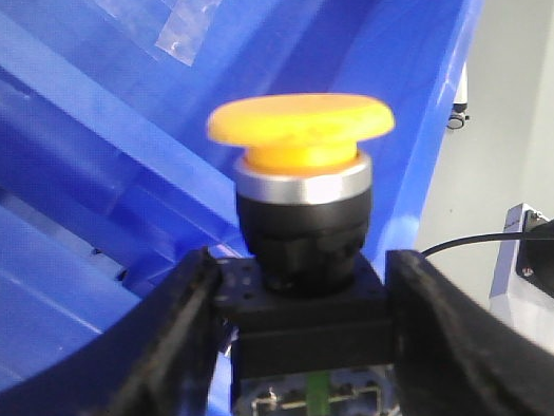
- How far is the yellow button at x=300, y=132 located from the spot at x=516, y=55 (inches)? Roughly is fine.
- around 84 inches
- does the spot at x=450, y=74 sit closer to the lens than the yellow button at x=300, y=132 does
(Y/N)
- N
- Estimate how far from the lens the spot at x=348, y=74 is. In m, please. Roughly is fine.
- around 0.44 metres
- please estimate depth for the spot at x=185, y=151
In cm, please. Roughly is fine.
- around 19 centimetres
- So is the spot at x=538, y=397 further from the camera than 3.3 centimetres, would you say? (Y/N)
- Y
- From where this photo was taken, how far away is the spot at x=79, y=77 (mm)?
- around 173 millimetres
